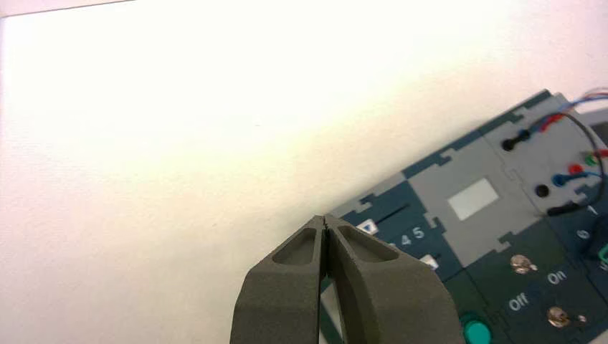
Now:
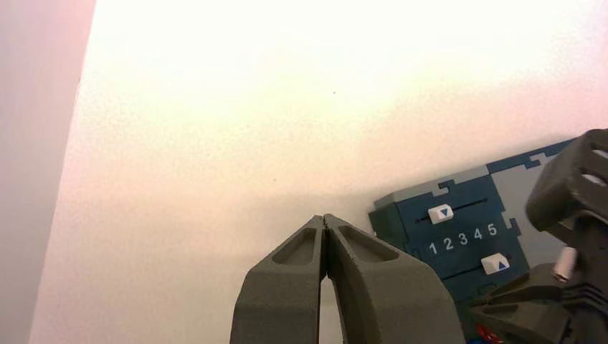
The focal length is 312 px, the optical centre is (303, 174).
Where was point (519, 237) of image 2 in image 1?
[444, 234]
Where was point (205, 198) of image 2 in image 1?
[148, 256]
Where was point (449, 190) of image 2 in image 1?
[371, 204]
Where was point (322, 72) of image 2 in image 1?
[242, 107]
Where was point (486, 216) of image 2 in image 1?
[410, 221]
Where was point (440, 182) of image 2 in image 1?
[361, 198]
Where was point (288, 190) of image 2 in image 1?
[229, 231]
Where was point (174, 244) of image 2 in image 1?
[124, 310]
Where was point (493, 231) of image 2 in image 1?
[420, 234]
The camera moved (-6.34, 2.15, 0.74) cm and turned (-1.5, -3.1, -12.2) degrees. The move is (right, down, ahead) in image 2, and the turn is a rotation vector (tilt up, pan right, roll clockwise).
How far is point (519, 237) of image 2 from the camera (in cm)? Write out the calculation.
Match in image 1: (444, 234)
Lens distortion: small
Corrected for the turn = (444, 234) rotated by (1.5, 3.1, 12.2) degrees = (448, 258)
Shift in x = 448 − 519 = -71 px
Pixels from centre = 448 − 303 = 145 px
Depth = (focal length × move right − pixels from centre × move ahead) ÷ shift = (312 × (-6.34) − 145 × 0.74) ÷ (-71) = (-1978.08 − 107.3) ÷ (-71) = -2085.38 ÷ (-71) = 29.4 cm
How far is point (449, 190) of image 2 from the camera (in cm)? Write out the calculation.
Match in image 1: (371, 204)
Lens distortion: small
Corrected for the turn = (371, 204) rotated by (1.5, 3.1, 12.2) degrees = (381, 212)
Shift in x = 381 − 449 = -68 px
Pixels from centre = 381 − 303 = 78 px
Depth = (focal length × move right − pixels from centre × move ahead) ÷ shift = (312 × (-6.34) − 78 × 0.74) ÷ (-68) = (-1978.08 − 57.72) ÷ (-68) = -2035.8 ÷ (-68) = 29.9 cm
